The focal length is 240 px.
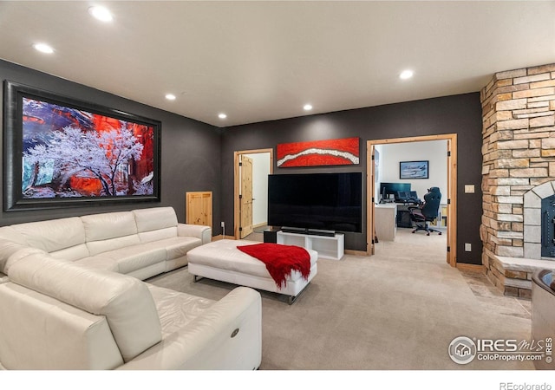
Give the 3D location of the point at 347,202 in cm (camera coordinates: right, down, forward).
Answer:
(121, 13, 411)

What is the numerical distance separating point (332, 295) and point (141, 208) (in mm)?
3377

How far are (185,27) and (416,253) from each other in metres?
4.84

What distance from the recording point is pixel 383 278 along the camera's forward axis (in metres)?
3.21

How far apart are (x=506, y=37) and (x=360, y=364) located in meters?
3.13

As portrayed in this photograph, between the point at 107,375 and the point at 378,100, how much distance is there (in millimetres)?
4355

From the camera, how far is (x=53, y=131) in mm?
2977

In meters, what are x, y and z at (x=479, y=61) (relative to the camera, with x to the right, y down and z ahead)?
(2.25, -1.49, 2.62)

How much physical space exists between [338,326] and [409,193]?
20.1 feet

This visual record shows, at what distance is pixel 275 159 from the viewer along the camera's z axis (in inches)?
198

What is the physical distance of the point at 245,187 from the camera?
599 centimetres

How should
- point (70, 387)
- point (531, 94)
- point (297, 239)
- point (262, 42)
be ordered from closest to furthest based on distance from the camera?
point (70, 387) < point (262, 42) < point (531, 94) < point (297, 239)

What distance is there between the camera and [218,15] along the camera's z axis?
6.40 ft

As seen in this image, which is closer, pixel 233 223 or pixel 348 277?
pixel 348 277

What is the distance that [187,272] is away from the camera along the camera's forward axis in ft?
11.1

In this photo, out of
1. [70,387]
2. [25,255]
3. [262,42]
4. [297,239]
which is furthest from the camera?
[297,239]

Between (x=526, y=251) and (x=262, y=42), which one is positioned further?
(x=526, y=251)

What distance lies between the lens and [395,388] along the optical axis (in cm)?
104

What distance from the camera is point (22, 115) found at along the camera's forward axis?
2.73 m

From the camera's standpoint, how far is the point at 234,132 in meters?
5.49

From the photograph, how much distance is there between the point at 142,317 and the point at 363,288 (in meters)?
2.57

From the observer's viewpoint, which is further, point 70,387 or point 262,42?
point 262,42

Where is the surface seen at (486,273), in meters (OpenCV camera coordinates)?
(2.89, 1.08, 3.26)
